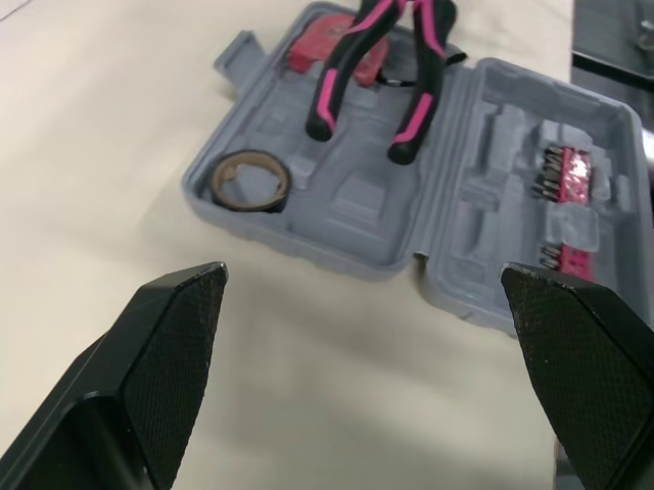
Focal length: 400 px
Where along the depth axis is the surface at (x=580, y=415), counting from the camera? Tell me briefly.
Estimated at 2.8 inches.
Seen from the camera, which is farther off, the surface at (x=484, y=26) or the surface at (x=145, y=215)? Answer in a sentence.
It's the surface at (x=484, y=26).
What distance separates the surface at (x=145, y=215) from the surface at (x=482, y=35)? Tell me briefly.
12.2 inches or so.
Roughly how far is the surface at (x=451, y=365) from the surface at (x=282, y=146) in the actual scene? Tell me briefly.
5.9 inches
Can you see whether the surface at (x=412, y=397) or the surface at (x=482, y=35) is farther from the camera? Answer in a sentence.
I think the surface at (x=482, y=35).
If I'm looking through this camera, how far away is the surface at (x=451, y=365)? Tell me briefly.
Around 7.3 inches.
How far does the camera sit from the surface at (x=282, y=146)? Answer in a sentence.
That's 9.2 inches.
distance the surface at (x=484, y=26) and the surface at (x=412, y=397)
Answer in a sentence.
The distance is about 12.8 inches.
